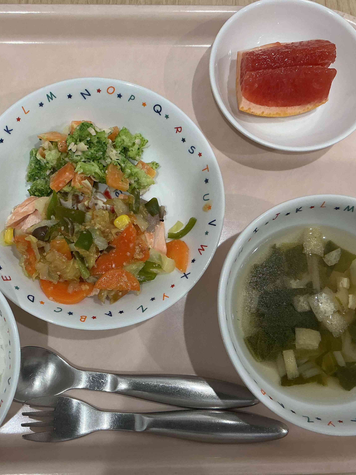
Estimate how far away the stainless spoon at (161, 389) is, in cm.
29.5
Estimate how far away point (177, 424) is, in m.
0.284
